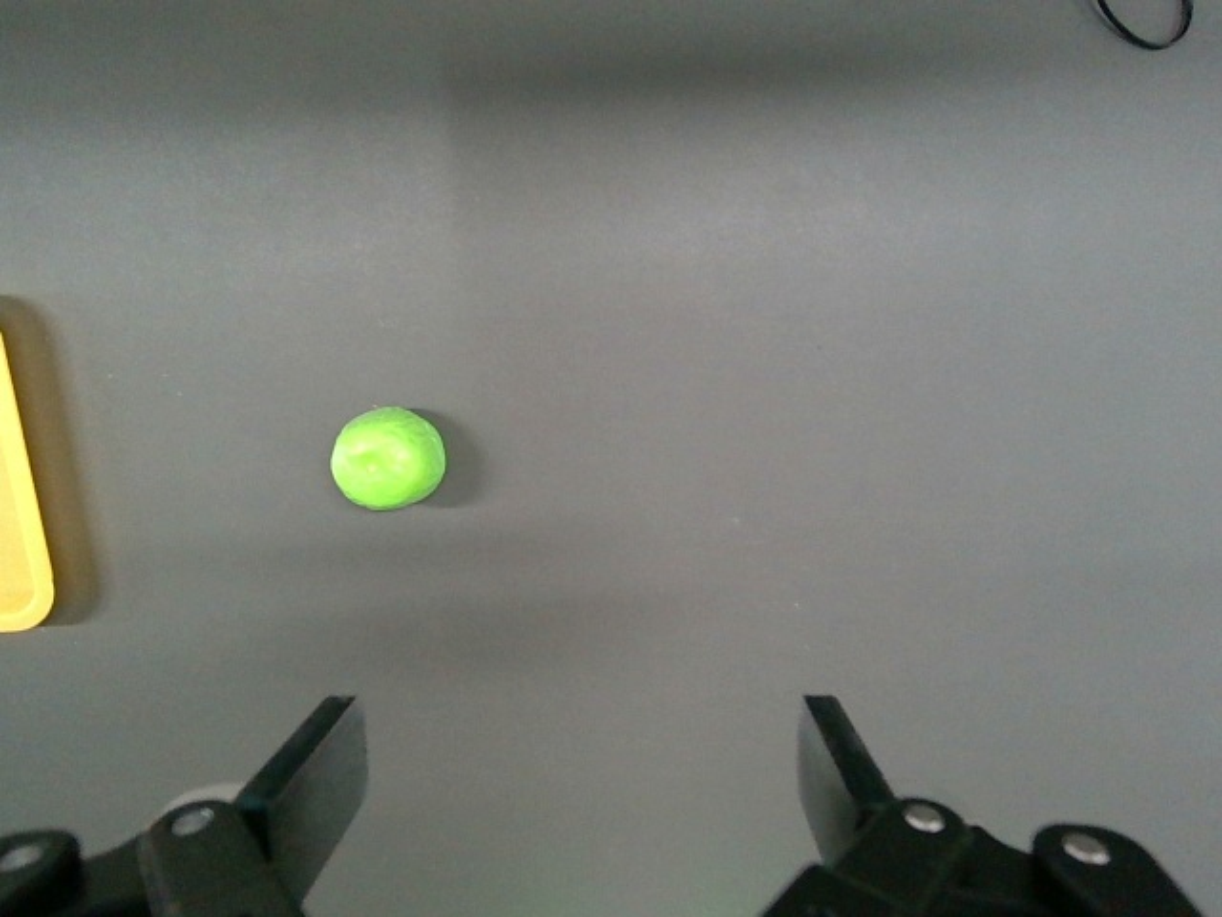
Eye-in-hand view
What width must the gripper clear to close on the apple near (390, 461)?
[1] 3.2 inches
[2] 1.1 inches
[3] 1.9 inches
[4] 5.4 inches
1

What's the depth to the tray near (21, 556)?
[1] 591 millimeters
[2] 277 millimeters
1

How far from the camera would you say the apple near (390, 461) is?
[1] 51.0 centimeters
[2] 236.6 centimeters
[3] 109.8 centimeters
1

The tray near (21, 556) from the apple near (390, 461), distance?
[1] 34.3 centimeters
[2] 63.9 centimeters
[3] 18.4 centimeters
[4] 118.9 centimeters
1

